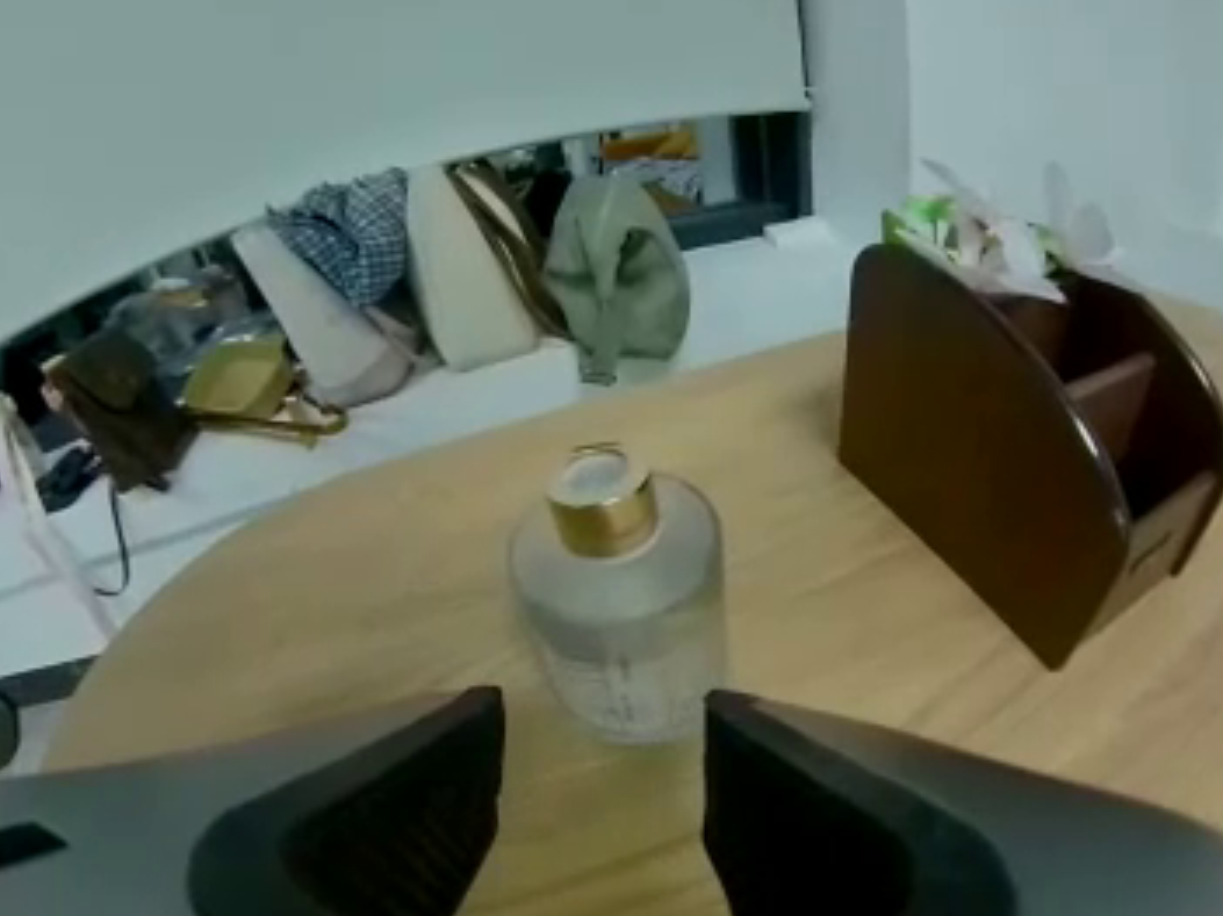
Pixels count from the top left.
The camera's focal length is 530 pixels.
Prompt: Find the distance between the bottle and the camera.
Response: 13.4 cm

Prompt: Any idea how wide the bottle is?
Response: 5.8 cm

